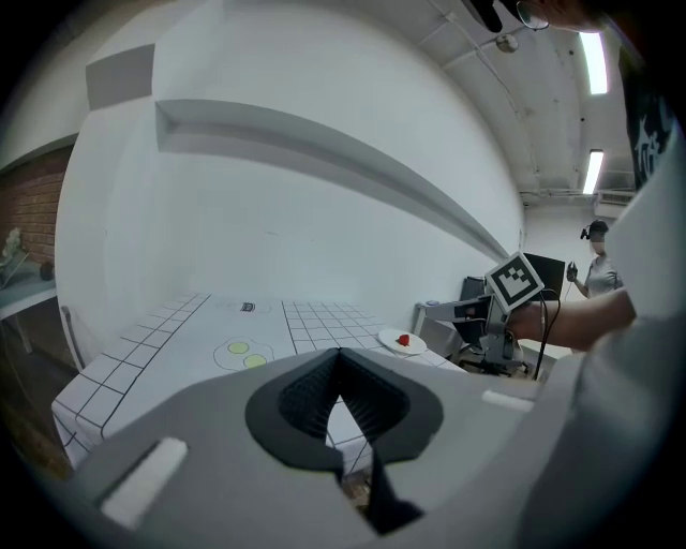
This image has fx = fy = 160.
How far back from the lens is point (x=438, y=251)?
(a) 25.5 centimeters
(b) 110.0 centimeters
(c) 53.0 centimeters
b
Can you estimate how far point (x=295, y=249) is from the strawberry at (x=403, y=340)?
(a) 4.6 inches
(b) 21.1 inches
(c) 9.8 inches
b
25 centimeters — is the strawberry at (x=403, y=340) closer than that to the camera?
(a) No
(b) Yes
a
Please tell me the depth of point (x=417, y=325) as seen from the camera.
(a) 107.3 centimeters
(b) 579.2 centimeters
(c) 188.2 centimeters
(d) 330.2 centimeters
a
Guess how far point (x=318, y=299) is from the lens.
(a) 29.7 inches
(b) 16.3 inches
a
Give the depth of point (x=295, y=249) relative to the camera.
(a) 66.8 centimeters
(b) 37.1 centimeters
a
